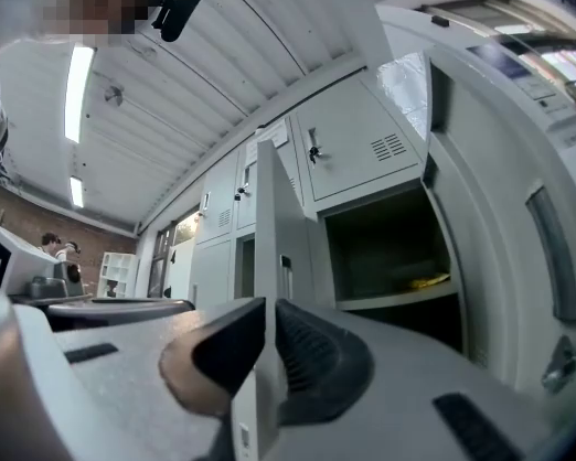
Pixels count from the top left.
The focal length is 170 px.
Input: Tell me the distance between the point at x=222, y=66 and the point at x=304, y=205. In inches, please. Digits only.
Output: 62.8
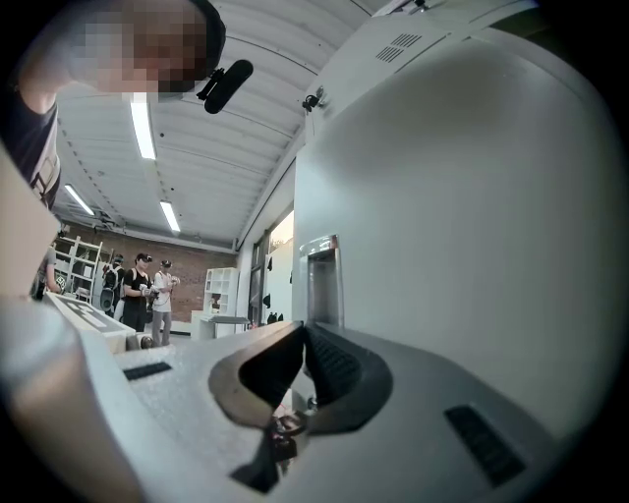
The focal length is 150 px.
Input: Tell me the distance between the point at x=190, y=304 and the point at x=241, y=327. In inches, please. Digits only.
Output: 70.9
